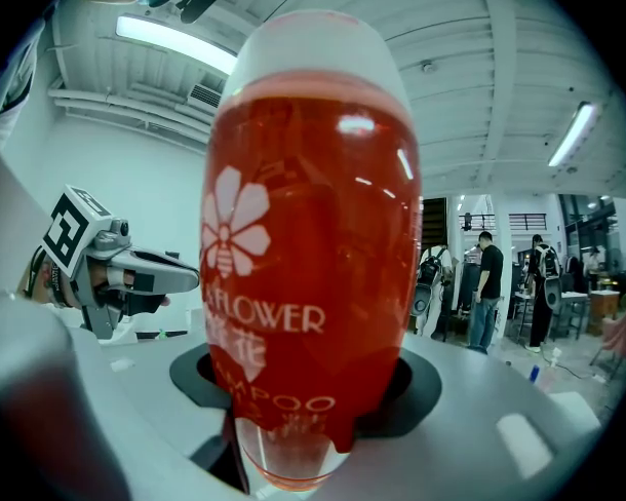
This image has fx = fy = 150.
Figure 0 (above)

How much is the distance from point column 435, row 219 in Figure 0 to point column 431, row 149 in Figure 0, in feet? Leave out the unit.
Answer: 7
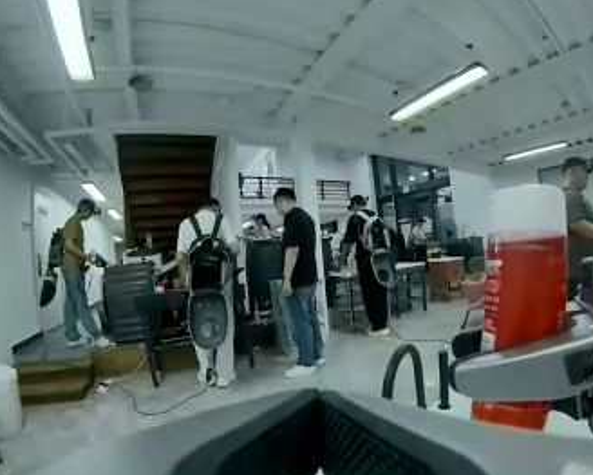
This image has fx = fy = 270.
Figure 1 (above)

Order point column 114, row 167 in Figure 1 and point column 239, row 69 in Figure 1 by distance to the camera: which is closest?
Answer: point column 239, row 69 in Figure 1
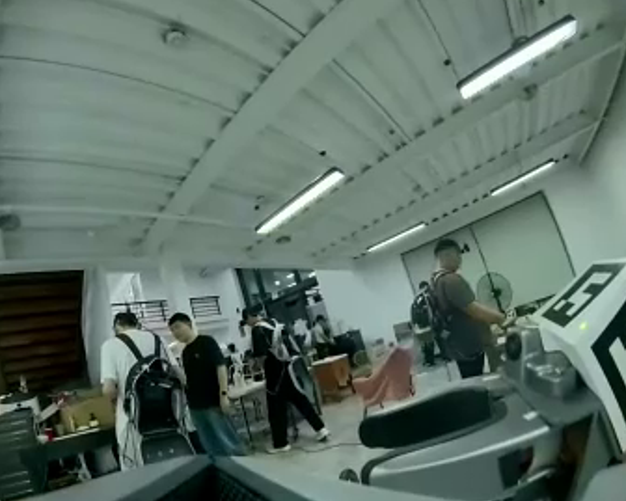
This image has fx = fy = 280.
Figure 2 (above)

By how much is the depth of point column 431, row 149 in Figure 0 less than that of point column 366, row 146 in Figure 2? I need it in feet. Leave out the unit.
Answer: 4
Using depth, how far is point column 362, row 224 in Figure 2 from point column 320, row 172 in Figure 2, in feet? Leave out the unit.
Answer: 7
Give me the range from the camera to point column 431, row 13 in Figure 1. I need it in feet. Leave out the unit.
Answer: 5
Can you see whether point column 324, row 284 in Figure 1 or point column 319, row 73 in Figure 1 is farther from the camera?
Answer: point column 324, row 284 in Figure 1
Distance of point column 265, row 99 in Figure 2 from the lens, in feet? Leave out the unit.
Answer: 6
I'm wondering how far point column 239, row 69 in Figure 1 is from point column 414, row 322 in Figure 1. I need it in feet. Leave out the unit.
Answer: 12
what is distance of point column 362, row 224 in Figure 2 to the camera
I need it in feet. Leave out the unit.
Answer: 17
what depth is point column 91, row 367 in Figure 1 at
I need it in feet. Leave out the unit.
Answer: 7
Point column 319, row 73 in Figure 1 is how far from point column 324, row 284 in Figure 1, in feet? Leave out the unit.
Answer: 8
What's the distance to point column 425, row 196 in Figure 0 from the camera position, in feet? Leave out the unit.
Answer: 9
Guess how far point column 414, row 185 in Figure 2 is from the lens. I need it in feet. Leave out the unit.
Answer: 14
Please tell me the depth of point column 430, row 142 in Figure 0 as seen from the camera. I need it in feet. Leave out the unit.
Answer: 5
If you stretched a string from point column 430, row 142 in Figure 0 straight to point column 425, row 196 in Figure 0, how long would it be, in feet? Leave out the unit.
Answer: 4
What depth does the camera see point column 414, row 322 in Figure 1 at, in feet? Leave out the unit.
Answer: 11
